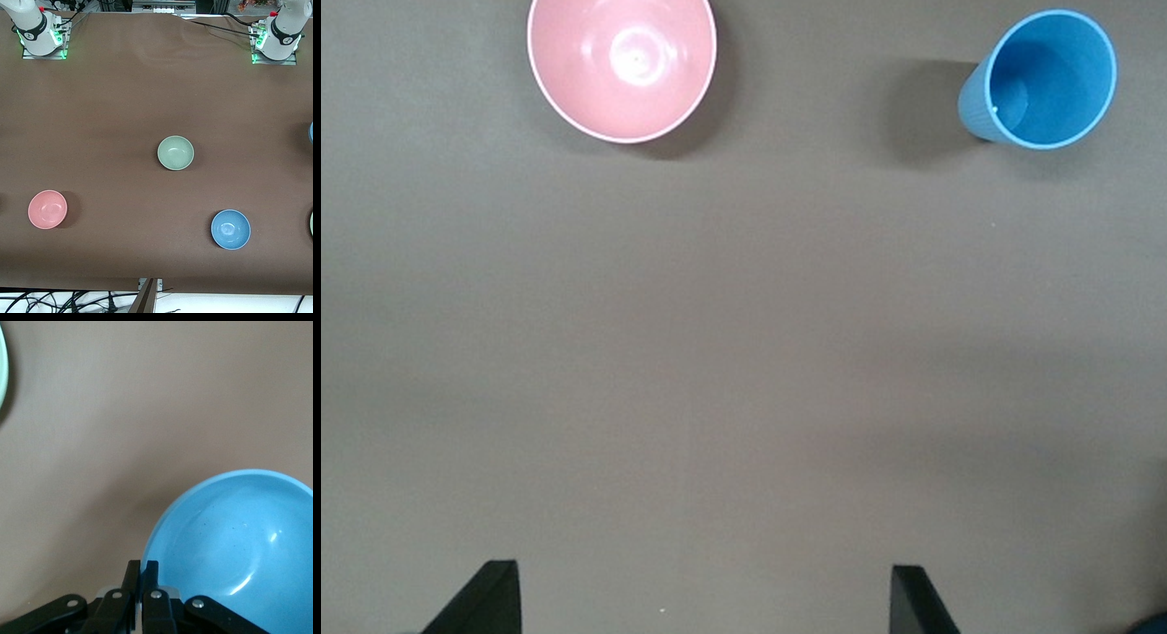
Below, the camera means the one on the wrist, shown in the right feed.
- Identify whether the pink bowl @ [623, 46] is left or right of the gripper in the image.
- Left.
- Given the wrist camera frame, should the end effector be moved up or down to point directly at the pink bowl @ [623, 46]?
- Up.
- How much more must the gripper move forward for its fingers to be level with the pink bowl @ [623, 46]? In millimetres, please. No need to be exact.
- 353 millimeters.
